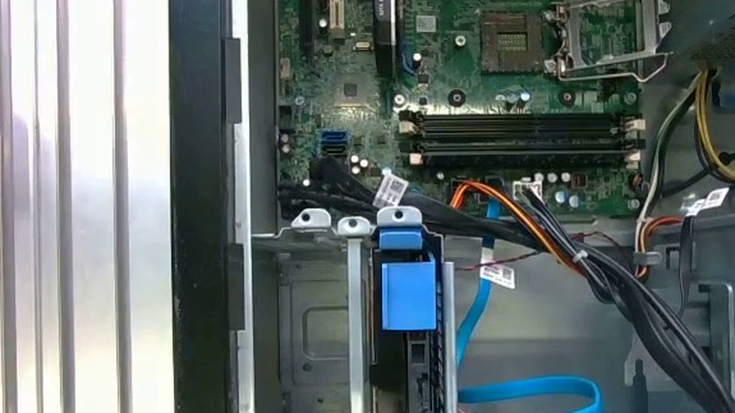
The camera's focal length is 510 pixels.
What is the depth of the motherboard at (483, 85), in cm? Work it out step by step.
Physical size ≈ 24.2 cm
Endpoints: (279, 85), (638, 85)
Size in pixels = 638 − 279 = 359 px
Depth = focal length × physical size ÷ size in pixels = 510 × 24.2 ÷ 359 = 34.4 cm
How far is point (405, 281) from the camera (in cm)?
19.7
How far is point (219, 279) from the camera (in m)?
0.179
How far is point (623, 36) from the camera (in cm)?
34.1
